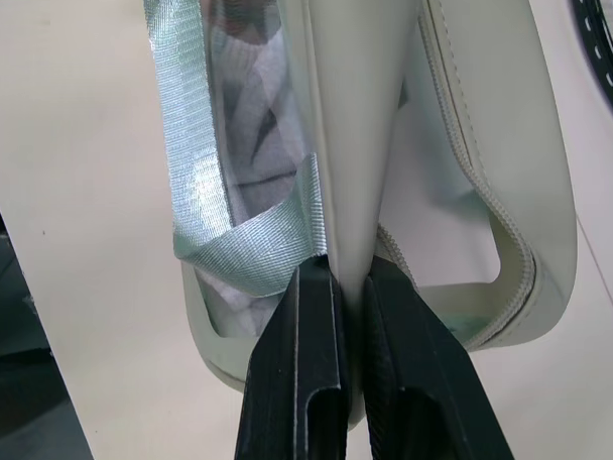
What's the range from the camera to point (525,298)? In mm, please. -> Approximately 105mm.
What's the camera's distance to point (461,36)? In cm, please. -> Approximately 11.0cm.
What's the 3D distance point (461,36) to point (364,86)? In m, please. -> Approximately 0.052m.
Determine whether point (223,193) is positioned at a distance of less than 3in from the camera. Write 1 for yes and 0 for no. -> 0
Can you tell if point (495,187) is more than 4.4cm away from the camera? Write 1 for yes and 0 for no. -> 1
